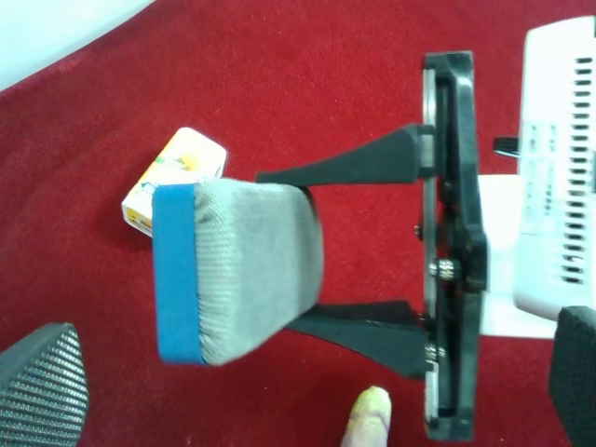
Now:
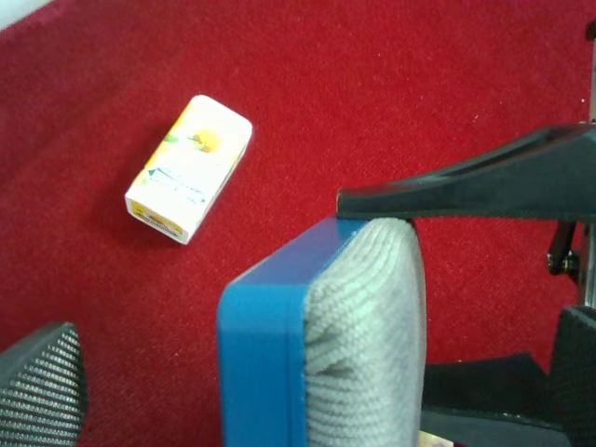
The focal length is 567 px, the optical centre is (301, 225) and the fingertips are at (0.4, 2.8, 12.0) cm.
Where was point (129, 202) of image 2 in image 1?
[125, 209]
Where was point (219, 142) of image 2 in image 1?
[198, 163]
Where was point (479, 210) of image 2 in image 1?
[341, 180]
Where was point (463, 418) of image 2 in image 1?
[341, 325]
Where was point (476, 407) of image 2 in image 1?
[351, 318]
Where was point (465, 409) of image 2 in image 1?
[342, 319]
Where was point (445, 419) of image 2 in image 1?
[330, 327]
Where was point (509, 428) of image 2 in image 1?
[370, 330]
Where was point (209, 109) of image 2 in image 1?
[191, 138]
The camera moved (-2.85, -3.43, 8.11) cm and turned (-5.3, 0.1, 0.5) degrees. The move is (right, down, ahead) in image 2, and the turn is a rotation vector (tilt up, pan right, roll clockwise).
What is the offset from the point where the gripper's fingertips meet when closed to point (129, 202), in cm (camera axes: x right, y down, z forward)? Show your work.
Match in image 1: (125, 209)
Lens distortion: small
Corrected for the turn = (125, 209) rotated by (5.3, -0.1, -0.5) degrees = (122, 158)
Disparity in y = 158 − 202 = -44 px
Pixels from centre = 158 − 225 = -67 px
Depth = (focal length × move down − pixels from centre × move ahead) / disparity = (567 × (-3.43) − (-67) × 8.11) / (-44) = (-1944.81 − (-543.37)) / (-44) = -1401.44 / (-44) = 31.9 cm
Right of the camera = (x − centre x) × depth / focal length = (129 − 301) × 31.9 / 567 = -9.7 cm
Down from the camera = (y − centre y) × depth / focal length = (202 − 225) × 31.9 / 567 = -1.3 cm
From the fingertips = (right, down, depth) − fingertips = (-9.7, -1.3, 31.9) − (0.4, 2.8, 12.0) = (-10.1, -4.1, 19.9) cm
Would closing now pinch that exact spot? no
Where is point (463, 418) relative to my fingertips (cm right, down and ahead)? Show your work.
Match in image 1: (341, 325)
Lens distortion: small
Corrected for the turn = (341, 325) rotated by (5.3, -0.1, -0.5) degrees = (340, 271)
Disparity in y = 271 − 418 = -147 px
Pixels from centre = 271 − 225 = 46 px
Depth = (focal length × move down − pixels from centre × move ahead) / disparity = (567 × (-3.43) − 46 × 8.11) / (-147) = (-1944.81 − 373.06) / (-147) = -2317.87 / (-147) = 15.8 cm
Right of the camera = (x − centre x) × depth / focal length = (463 − 301) × 15.8 / 567 = 4.5 cm
Down from the camera = (y − centre y) × depth / focal length = (418 − 225) × 15.8 / 567 = 5.4 cm
From the fingertips = (right, down, depth) − fingertips = (4.5, 5.4, 15.8) − (0.4, 2.8, 12.0) = (4.1, 2.6, 3.8) cm
Would closing now pinch that exact spot? no
